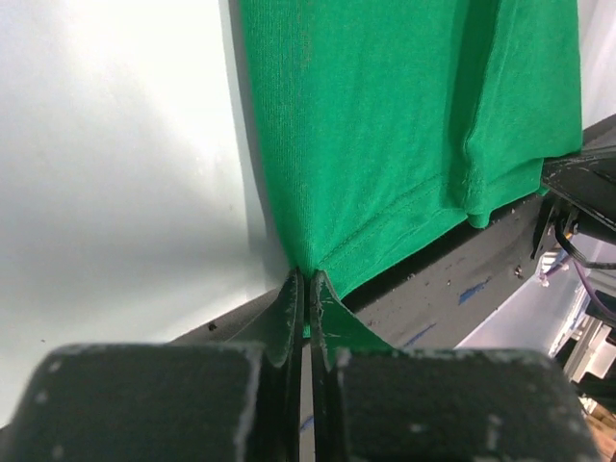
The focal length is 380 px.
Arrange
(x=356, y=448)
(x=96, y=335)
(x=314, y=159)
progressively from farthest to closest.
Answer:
(x=314, y=159), (x=96, y=335), (x=356, y=448)

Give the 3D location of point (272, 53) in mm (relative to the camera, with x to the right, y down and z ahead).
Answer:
(-11, -53, 114)

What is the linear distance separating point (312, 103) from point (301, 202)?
0.035m

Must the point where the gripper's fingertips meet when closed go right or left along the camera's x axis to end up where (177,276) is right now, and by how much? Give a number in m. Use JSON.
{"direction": "left", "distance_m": 0.042}

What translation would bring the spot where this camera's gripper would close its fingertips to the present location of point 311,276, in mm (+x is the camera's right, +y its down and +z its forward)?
(3, 0, -16)

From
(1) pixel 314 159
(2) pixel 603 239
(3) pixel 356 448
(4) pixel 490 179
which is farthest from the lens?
(2) pixel 603 239

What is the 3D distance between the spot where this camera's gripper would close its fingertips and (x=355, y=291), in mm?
68

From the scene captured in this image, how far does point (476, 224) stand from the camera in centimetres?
23.1

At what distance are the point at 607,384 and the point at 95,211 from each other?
1.488 m

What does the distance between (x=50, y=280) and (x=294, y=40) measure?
9.8cm

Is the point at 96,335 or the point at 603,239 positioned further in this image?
the point at 603,239

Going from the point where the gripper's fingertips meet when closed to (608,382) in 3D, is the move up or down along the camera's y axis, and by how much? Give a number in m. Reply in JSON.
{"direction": "down", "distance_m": 0.457}

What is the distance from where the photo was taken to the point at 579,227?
1.289 feet

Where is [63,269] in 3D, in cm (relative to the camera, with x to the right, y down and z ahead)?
(-6.6, 1.1, 10.0)

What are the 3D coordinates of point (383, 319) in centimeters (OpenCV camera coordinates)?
(4.6, 5.5, 22.6)

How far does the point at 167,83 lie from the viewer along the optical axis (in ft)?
0.327

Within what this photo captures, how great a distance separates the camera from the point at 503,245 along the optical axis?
318mm

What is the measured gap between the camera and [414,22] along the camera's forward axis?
5.91 inches

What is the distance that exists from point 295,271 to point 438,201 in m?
0.104

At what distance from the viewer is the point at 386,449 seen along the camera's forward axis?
2.8 centimetres

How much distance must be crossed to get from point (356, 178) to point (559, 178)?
173mm

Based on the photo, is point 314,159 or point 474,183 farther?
point 474,183

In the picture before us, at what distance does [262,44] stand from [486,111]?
13.4 centimetres

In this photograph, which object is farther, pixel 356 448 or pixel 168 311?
pixel 168 311

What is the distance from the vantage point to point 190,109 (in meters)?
0.106

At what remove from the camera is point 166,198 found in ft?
0.367

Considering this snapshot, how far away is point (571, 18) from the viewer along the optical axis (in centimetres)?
20.7
